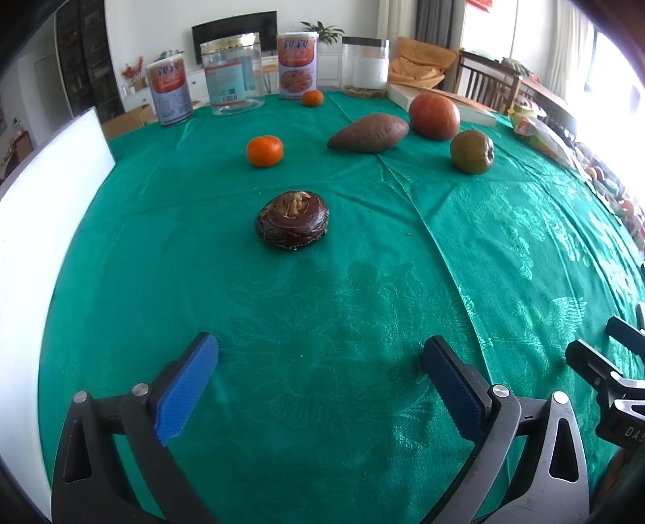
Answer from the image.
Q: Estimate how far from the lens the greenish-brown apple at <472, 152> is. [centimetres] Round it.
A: About 19 cm
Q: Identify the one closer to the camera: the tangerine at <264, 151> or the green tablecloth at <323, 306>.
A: The green tablecloth
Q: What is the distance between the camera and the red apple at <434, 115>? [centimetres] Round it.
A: About 23 cm
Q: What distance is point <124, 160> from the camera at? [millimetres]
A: About 247 mm
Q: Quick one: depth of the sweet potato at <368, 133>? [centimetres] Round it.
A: About 20 cm
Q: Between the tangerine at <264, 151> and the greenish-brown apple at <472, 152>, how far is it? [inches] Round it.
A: About 8 in
